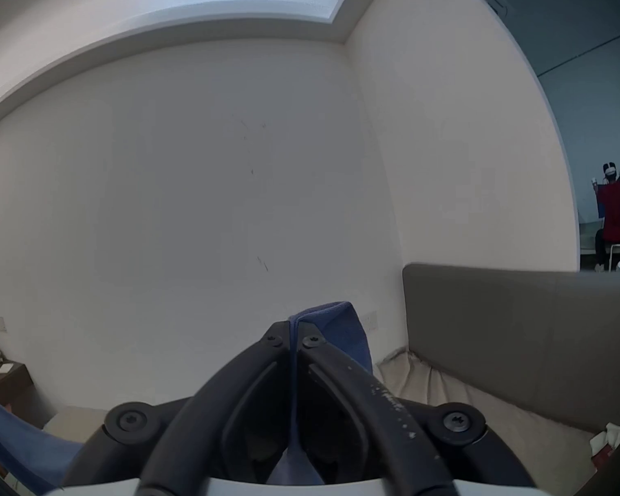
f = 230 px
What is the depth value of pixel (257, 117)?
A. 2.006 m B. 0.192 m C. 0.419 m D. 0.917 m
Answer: D. 0.917 m
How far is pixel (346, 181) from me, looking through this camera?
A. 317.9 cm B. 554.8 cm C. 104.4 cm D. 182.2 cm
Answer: C. 104.4 cm
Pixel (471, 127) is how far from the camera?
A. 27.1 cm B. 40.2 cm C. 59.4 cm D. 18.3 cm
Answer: C. 59.4 cm
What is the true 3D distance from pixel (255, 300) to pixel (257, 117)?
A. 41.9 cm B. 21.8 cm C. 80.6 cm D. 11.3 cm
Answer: C. 80.6 cm
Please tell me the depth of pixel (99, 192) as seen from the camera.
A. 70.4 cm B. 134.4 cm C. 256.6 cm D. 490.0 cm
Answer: A. 70.4 cm
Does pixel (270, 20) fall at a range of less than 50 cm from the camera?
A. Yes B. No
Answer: B. No
